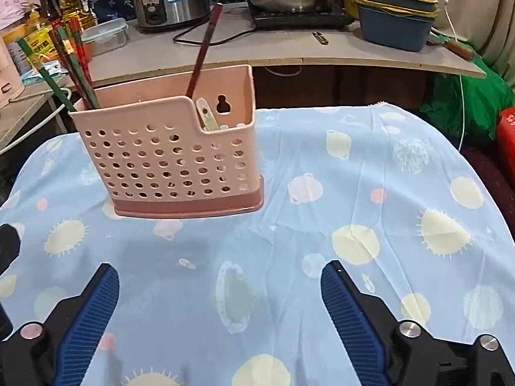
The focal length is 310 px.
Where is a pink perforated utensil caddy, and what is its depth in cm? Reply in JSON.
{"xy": [169, 158], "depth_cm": 30.0}
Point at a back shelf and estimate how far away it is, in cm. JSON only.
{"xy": [318, 53], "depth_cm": 60.0}
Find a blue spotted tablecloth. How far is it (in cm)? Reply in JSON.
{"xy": [318, 252], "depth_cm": 28.7}
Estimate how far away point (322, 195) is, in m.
0.34
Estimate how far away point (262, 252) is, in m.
0.30
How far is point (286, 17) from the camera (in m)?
0.71
